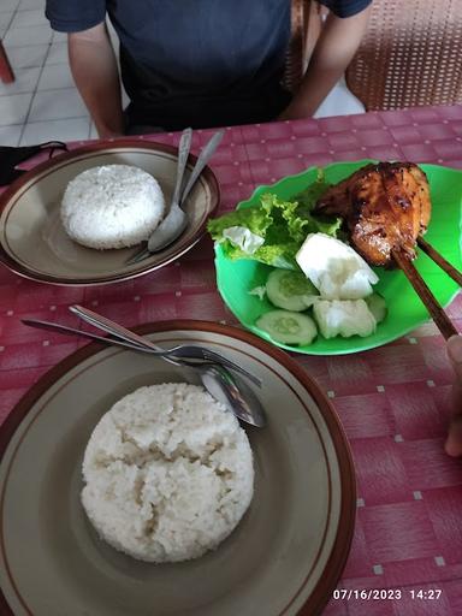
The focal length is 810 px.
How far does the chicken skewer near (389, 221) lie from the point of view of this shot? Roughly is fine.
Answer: From the lens, the chicken skewer near (389, 221) is about 639 mm away.
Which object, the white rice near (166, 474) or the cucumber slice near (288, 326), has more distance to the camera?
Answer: In terms of distance to the camera, between the white rice near (166, 474) and the cucumber slice near (288, 326) the larger belongs to the cucumber slice.
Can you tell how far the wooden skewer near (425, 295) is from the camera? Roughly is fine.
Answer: By my estimate, the wooden skewer near (425, 295) is 582 mm from the camera.
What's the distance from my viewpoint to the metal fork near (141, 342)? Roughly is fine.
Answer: From the lens, the metal fork near (141, 342) is about 579 mm away.
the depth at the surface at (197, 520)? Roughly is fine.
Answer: The surface at (197, 520) sits 508 mm from the camera.
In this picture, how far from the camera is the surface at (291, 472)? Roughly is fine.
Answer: Relative to the camera, the surface at (291, 472) sits at a depth of 523 mm.
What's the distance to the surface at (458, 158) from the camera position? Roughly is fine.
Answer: The surface at (458, 158) lies at roughly 767 mm from the camera.
